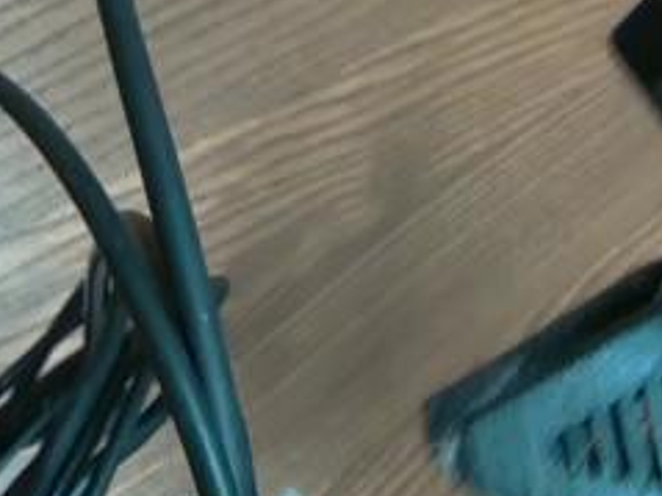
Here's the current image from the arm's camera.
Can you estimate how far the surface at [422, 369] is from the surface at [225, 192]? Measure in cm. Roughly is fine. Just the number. 14
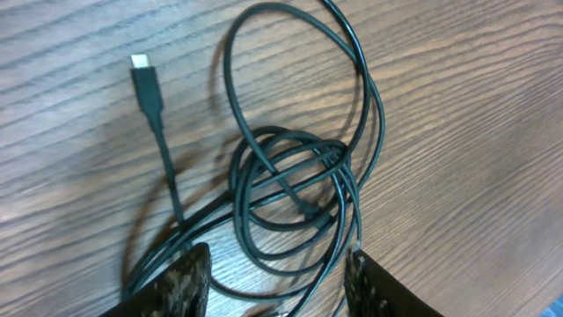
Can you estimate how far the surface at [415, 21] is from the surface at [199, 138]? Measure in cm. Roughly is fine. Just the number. 19
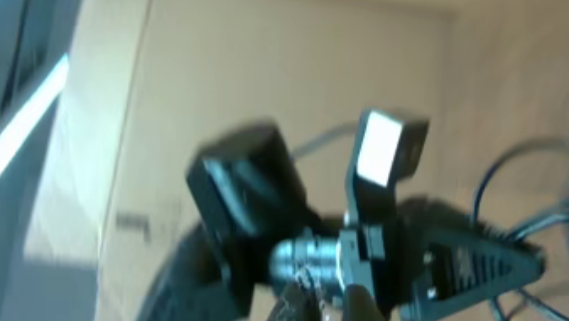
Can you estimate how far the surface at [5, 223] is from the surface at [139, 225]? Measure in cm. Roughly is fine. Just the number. 202
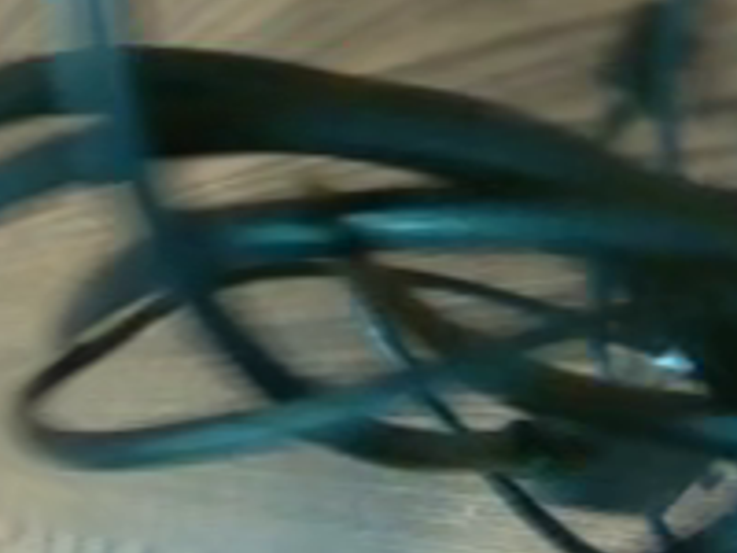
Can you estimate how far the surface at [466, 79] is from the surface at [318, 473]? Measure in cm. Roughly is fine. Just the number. 15
